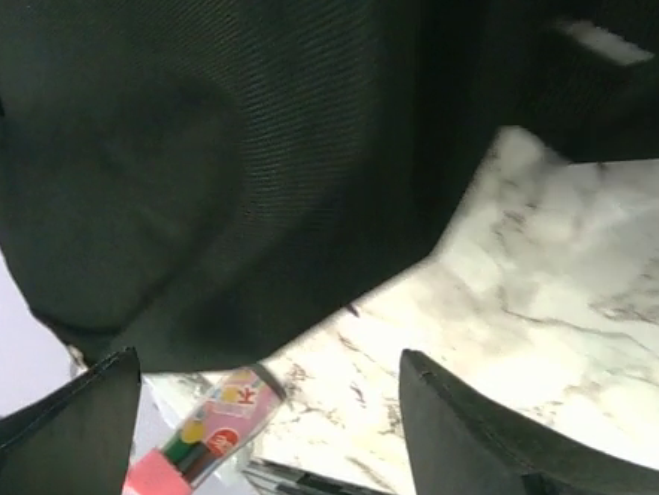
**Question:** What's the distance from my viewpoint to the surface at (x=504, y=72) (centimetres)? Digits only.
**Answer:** 12.3

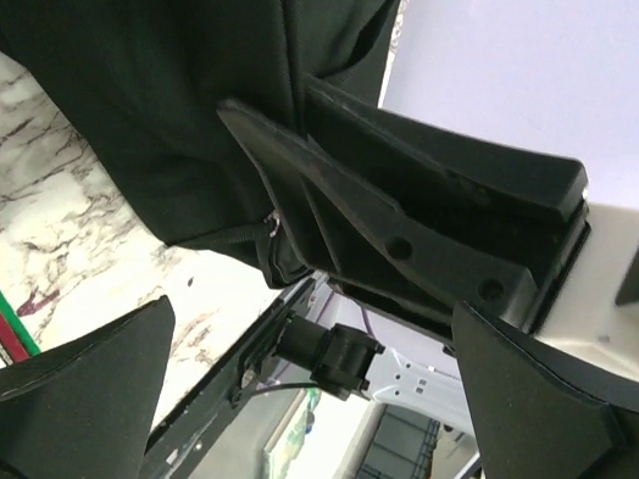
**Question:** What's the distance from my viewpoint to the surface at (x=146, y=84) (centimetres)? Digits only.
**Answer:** 18.6

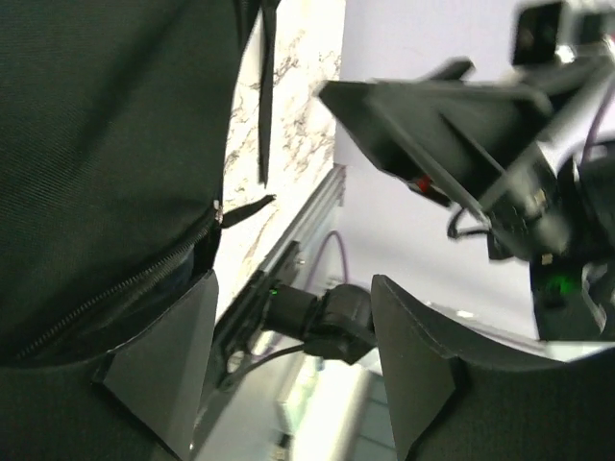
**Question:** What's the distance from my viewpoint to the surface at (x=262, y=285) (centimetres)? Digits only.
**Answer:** 46.7

